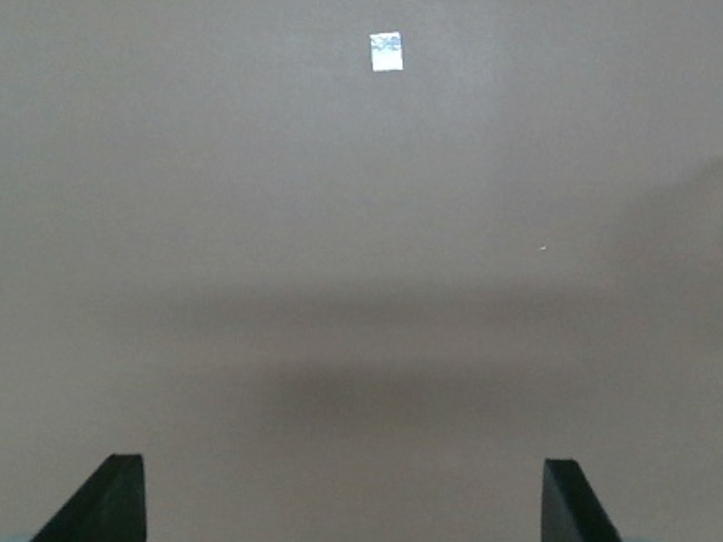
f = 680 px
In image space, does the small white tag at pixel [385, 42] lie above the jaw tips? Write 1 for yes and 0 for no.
1
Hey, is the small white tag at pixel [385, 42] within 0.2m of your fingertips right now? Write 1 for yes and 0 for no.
0
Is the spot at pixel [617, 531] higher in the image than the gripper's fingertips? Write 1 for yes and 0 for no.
0
